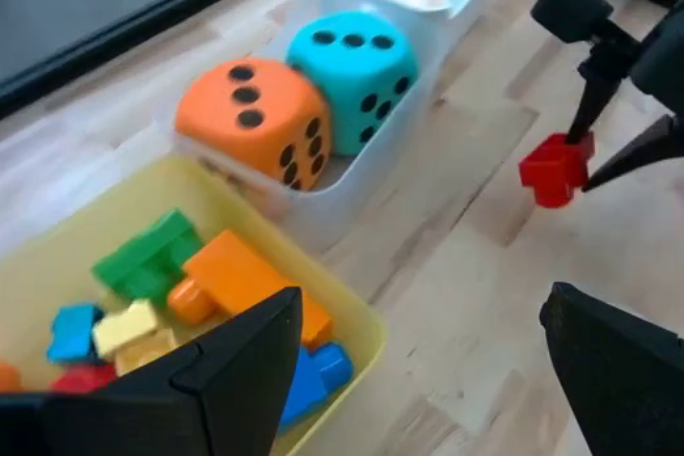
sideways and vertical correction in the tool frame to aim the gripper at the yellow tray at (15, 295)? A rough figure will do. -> Move 9 inches left and 3 inches down.
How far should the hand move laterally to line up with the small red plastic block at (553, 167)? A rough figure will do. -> Right 4 inches.
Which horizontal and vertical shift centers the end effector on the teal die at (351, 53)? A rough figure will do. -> Left 1 inch, up 3 inches.
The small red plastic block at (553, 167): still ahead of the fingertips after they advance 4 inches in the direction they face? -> Yes.
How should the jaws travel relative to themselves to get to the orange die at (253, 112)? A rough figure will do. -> Left 4 inches, up 1 inch, forward 7 inches.
